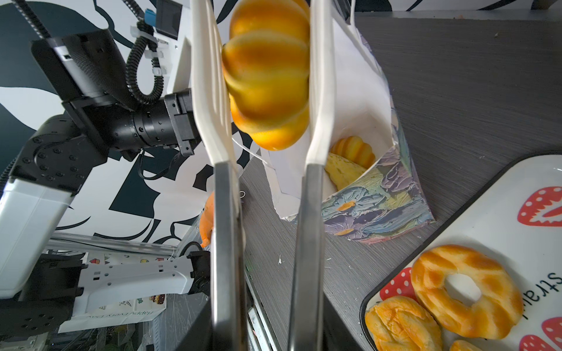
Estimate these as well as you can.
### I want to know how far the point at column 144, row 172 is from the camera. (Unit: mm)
roughly 613 mm

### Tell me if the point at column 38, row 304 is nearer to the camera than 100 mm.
no

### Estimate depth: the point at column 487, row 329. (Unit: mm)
roughly 235 mm

